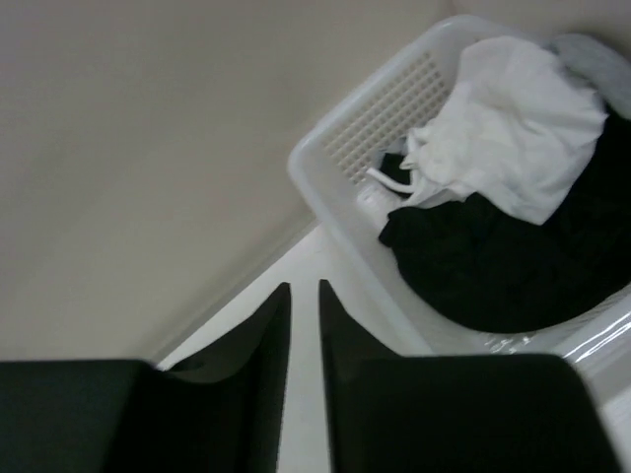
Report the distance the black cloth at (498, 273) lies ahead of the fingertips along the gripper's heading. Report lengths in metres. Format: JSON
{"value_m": 0.106}
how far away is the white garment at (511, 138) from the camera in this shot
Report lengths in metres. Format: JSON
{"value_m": 0.350}
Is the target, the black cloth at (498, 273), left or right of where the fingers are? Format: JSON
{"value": "right"}
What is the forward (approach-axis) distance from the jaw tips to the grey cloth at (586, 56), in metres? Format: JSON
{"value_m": 0.210}
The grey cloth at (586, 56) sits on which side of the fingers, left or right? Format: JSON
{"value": "right"}
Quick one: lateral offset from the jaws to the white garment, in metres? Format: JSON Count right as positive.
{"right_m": 0.183}
